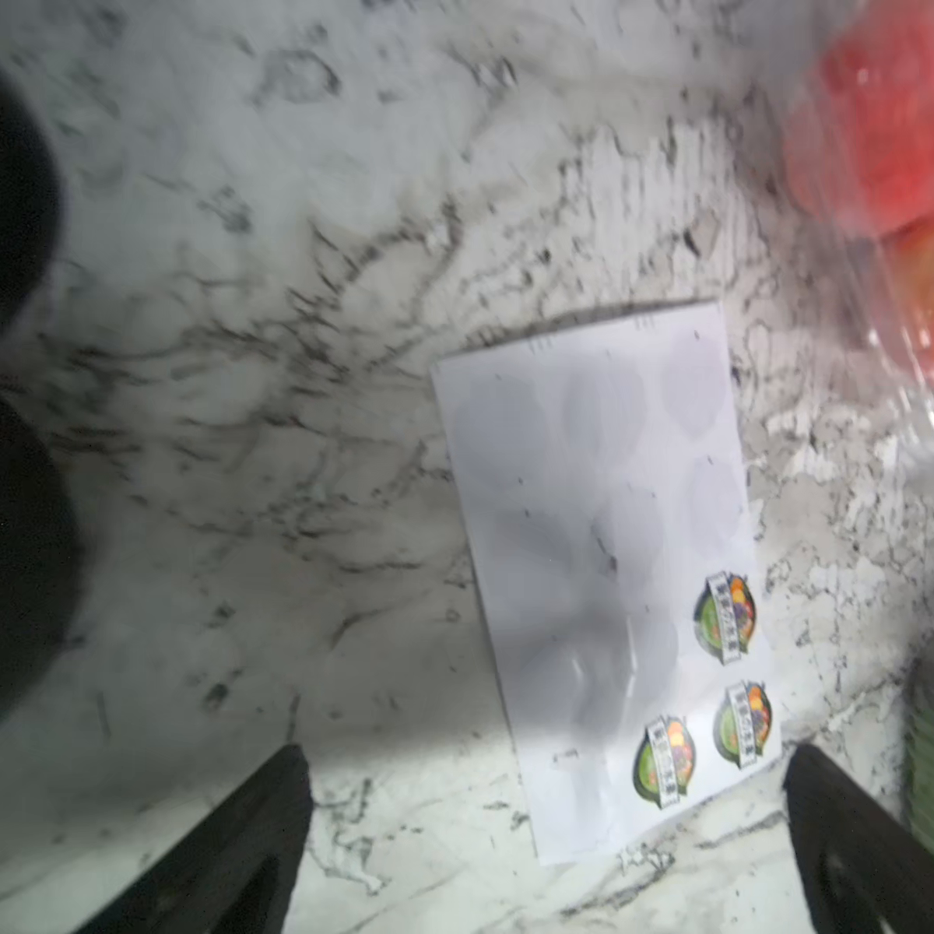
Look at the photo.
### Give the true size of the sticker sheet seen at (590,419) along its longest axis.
12.0 cm

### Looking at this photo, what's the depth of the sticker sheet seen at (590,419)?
12.1 cm

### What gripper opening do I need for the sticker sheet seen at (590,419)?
7.1 cm

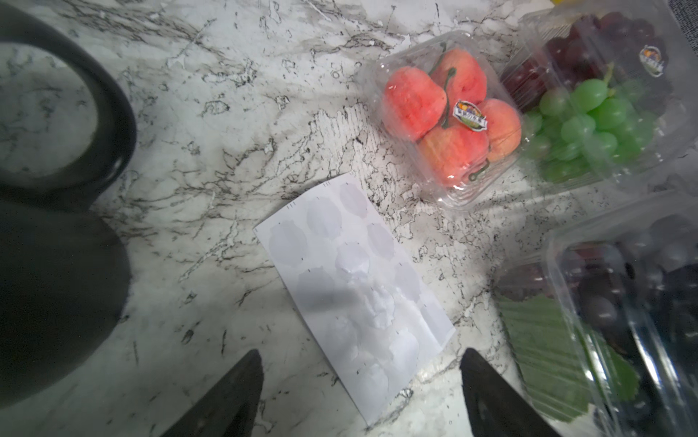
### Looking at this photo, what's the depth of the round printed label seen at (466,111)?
14.8 cm

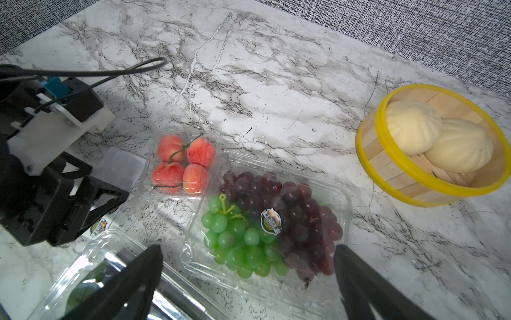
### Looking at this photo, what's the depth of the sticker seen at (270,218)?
18.9 cm

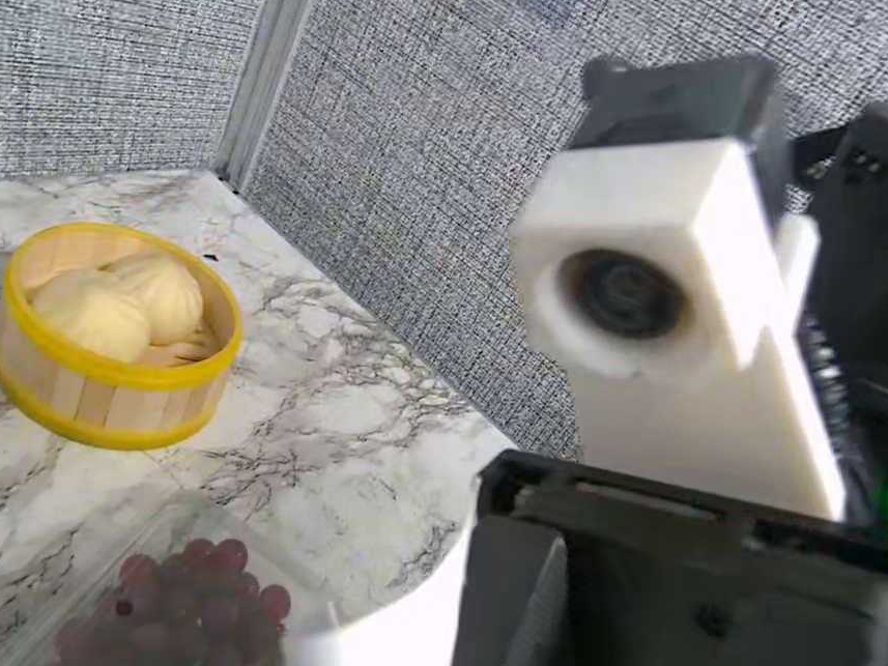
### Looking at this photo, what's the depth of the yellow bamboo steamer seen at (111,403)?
43.5 cm

